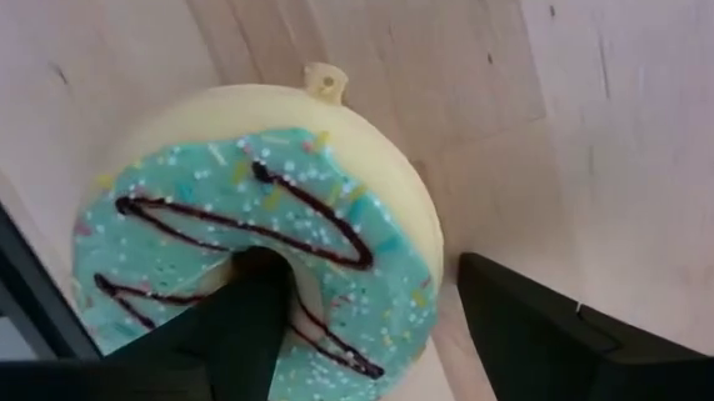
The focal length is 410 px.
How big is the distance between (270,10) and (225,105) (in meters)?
0.027

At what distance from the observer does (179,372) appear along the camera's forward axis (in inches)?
1.95

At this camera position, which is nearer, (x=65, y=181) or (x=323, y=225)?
(x=323, y=225)

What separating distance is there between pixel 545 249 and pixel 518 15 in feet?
0.184

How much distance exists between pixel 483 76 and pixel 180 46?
68mm

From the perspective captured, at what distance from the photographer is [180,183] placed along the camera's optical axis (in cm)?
6.9

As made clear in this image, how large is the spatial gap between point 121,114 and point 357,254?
0.067 m

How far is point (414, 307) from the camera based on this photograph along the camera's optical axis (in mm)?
78

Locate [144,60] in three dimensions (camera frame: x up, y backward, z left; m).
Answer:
(0.032, -0.091, 0.048)

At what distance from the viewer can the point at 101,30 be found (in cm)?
8.9

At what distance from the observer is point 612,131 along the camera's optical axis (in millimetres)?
94

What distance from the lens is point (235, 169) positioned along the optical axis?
6.8cm

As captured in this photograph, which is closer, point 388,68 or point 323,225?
point 323,225

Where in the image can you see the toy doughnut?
(379, 285)

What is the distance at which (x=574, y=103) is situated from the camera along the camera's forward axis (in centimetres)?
9.2

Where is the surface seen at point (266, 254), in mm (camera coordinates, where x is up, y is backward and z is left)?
(-12, -93, 21)

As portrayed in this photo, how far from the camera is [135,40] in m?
0.090
